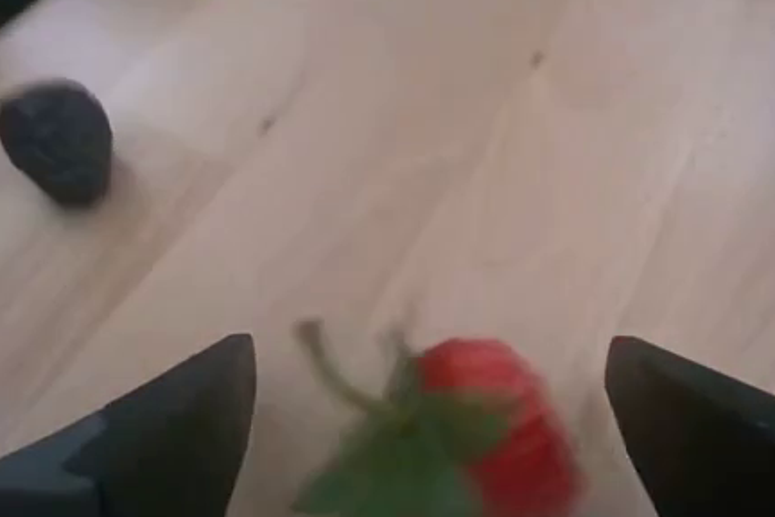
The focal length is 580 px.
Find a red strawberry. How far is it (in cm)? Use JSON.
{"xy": [485, 438], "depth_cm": 8.9}
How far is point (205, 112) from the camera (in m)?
0.152
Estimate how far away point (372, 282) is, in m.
0.126
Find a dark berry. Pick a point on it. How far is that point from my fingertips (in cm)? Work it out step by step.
Where the fingertips would meet: at (423, 374), depth: about 10.9 cm
Dark berry: at (58, 135), depth: about 12.4 cm
Forward = object depth - fingertip depth = 12.4 - 10.9 = 1.5 cm
Right of the fingertips: about -7.7 cm
Down from the fingertips: about -4.9 cm
Distance = sqrt(forward^2 + right^2 + down^2) = sqrt(1.5^2 + (-7.7)^2 + (-4.9)^2) = 9.2 cm
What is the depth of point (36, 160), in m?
0.124
